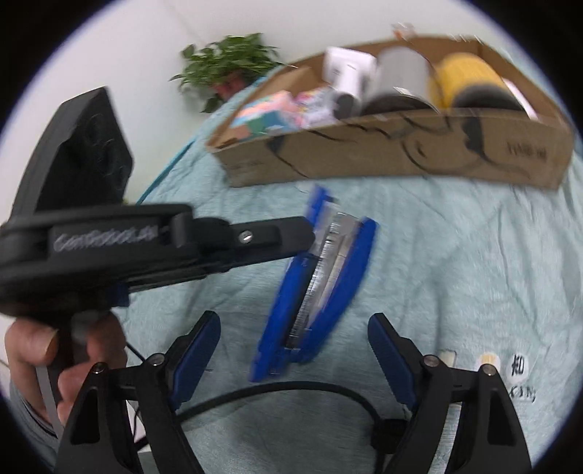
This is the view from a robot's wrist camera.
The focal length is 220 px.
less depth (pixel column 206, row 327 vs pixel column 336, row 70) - Pixel column 206, row 327
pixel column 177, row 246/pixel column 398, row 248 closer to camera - Pixel column 177, row 246
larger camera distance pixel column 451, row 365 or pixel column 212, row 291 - Pixel column 212, row 291
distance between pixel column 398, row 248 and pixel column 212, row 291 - 18.3 centimetres
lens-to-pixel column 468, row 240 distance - 12.9 centimetres
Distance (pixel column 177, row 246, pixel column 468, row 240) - 17.8 centimetres
